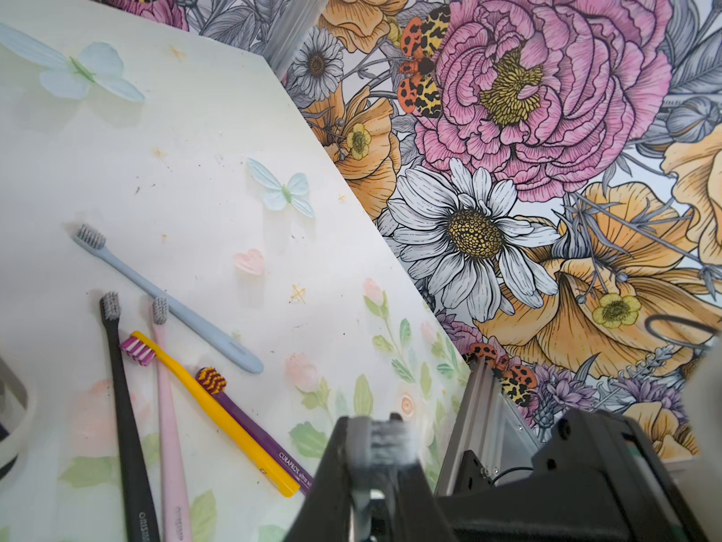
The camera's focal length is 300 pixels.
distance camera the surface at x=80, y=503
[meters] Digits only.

0.193

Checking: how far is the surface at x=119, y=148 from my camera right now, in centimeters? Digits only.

31.5

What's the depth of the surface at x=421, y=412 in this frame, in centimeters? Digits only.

43.2

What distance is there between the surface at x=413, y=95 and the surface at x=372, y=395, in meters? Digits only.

0.478

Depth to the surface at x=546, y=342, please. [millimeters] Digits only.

557

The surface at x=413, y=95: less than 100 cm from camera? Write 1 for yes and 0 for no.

1

